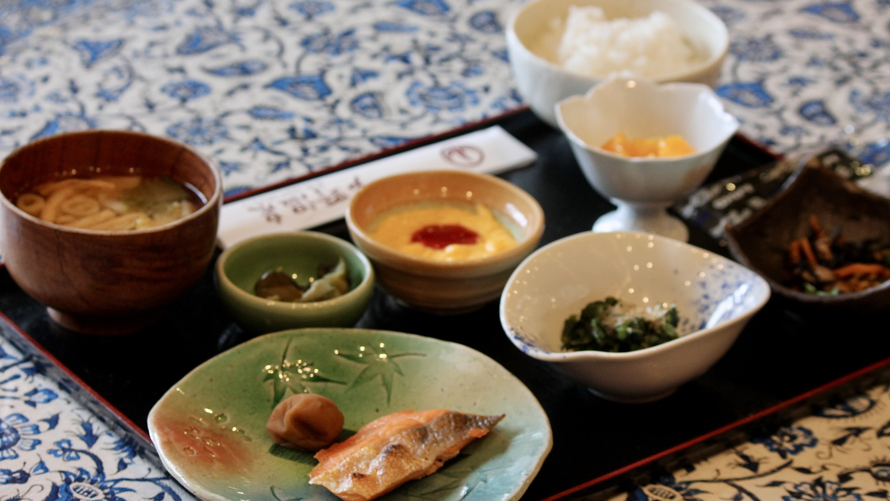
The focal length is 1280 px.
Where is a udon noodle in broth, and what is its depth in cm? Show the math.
Location: (110, 202)
Edges: (16, 202), (203, 202)
Span in the image = 203 - 16 = 187 px
True span ~ 9.3 cm
Distance from the camera = focal length * true span / span in the image = 1280 * 9.3 / 187 = 63.7 cm
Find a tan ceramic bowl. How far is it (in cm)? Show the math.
Location: (440, 274)
Edges: (350, 233), (538, 240)
Span in the image = sqrt((538 - 350)**2 + (240 - 233)**2) = 188 px
True span ~ 9.8 cm
Distance from the camera = focal length * true span / span in the image = 1280 * 9.8 / 188 = 66.7 cm
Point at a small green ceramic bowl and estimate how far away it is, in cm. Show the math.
Location: (291, 262)
Edges: (216, 280), (373, 282)
Span in the image = sqrt((373 - 216)**2 + (282 - 280)**2) = 157 px
True span ~ 7.9 cm
Distance from the camera = focal length * true span / span in the image = 1280 * 7.9 / 157 = 64.4 cm
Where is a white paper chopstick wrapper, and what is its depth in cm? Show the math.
Location: (352, 179)
Edges: (219, 230), (523, 144)
Span in the image = sqrt((523 - 219)**2 + (230 - 144)**2) = 316 px
True span ~ 18.5 cm
Distance from the camera = focal length * true span / span in the image = 1280 * 18.5 / 316 = 74.9 cm
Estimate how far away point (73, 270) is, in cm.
58.8
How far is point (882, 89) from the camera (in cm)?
100.4
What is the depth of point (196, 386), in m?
0.580
